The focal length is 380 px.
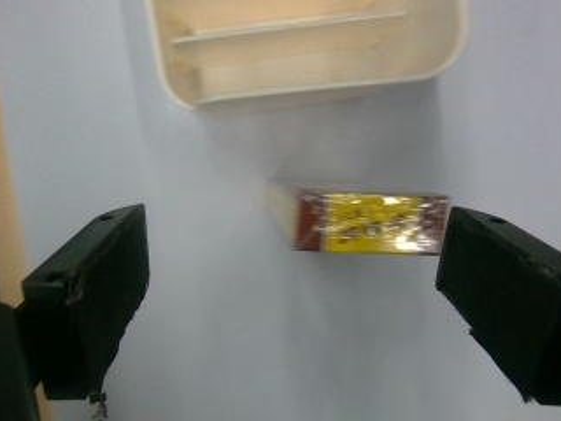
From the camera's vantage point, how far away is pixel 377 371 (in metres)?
0.28

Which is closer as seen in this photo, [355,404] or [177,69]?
[177,69]

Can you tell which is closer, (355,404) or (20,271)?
(20,271)

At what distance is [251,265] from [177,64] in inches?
5.49

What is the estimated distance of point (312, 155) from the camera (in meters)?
0.26

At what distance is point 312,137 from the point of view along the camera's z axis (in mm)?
263

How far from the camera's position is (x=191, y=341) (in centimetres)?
26.6

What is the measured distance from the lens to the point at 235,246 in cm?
26.4

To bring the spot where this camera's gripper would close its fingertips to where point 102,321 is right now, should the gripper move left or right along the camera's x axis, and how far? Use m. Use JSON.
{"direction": "left", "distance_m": 0.036}

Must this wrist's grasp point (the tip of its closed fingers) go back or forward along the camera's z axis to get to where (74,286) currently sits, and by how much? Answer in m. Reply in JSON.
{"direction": "back", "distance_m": 0.050}

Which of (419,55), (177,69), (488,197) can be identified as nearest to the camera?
(419,55)

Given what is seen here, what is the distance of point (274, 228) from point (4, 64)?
20.8 centimetres

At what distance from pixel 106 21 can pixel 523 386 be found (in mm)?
278

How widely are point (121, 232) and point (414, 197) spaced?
0.358ft

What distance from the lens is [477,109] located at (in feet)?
0.90

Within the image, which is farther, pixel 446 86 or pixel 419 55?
pixel 446 86

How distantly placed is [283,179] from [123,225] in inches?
7.34

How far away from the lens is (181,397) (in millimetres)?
269

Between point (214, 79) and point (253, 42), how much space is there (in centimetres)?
4.6

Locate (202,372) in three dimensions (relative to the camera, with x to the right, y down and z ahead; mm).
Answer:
(-56, 116, 269)

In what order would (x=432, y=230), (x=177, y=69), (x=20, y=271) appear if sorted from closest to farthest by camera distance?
1. (x=432, y=230)
2. (x=177, y=69)
3. (x=20, y=271)

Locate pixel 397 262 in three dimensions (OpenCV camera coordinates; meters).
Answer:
(0.083, 0.037, 0.279)

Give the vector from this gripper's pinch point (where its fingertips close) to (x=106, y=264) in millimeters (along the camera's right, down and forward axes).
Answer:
(-35, 4, -40)

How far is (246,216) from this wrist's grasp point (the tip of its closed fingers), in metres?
0.15

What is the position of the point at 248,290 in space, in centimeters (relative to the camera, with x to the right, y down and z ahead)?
(-2.3, 5.6, 26.8)

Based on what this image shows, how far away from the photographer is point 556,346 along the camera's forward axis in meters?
0.07

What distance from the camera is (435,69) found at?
0.17 m
